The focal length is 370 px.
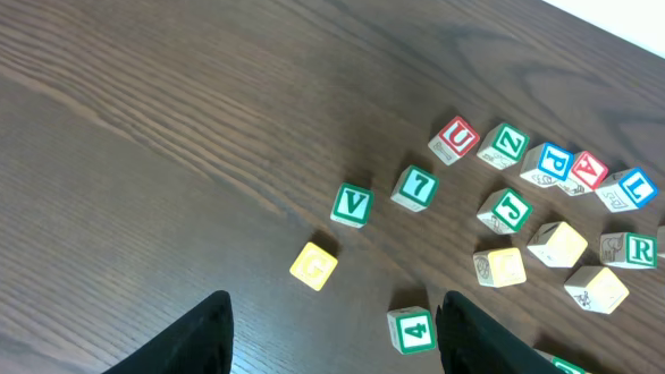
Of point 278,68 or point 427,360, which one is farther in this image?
point 278,68

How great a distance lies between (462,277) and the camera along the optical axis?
1.126ft

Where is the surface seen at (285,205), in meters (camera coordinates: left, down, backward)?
(0.044, 0.017, -0.343)

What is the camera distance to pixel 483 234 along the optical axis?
1.159 ft

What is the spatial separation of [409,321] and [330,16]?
309 millimetres

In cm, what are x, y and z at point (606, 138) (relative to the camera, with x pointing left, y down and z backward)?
(-28.9, -5.1, -38.4)

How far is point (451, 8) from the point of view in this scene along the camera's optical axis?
0.40 metres

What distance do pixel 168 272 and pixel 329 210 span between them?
153mm

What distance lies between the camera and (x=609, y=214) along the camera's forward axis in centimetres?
36.7

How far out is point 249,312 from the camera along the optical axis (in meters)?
0.32

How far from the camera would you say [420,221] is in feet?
1.15

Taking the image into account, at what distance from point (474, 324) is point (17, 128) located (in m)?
0.42

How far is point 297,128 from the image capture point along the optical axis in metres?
0.36

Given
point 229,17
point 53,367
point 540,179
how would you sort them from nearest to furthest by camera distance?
point 53,367
point 540,179
point 229,17

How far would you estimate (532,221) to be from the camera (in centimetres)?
35.9

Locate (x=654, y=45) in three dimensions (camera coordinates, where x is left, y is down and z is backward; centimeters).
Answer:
(-35.8, -15.7, -40.4)

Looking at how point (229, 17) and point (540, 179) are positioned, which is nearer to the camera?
point (540, 179)

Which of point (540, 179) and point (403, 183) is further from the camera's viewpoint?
point (540, 179)

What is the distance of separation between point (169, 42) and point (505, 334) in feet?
1.30

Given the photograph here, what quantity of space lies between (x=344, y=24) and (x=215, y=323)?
0.37 metres

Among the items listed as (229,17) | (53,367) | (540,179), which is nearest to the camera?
(53,367)

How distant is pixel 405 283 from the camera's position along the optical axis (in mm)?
338

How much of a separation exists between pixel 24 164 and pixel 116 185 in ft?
0.28
